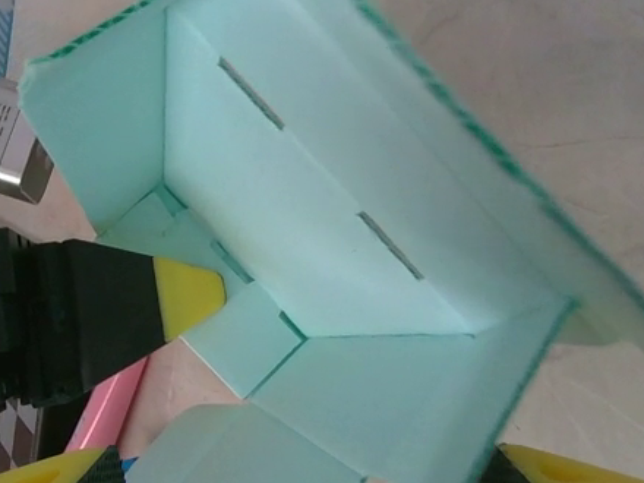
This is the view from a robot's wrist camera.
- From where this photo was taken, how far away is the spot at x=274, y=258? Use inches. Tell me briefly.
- It's 8.2 inches away.
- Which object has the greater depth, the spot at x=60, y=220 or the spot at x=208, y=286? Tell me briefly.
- That would be the spot at x=60, y=220.
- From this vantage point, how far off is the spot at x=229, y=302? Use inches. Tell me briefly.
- Roughly 10.0 inches from the viewpoint.
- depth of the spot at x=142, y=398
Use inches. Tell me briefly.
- Looks like 15.2 inches.
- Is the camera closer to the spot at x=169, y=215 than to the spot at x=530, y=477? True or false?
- false
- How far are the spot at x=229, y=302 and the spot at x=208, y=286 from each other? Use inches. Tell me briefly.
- That's roughly 0.5 inches.
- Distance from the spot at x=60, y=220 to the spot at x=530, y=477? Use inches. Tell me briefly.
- Close to 19.9 inches.
